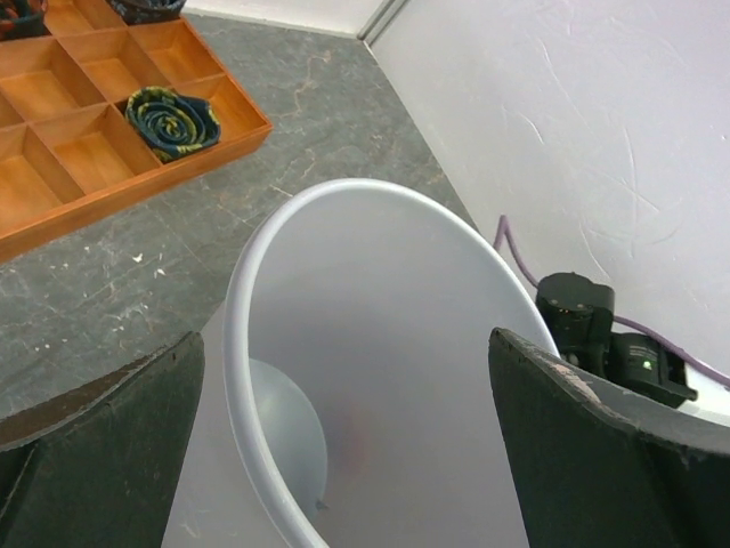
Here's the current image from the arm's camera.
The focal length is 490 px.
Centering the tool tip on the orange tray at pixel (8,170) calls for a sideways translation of 31 centimetres to the left.
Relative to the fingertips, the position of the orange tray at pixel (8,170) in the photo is higher.
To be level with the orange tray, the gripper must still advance 28 centimetres.
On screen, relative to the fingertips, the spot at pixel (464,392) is lower.
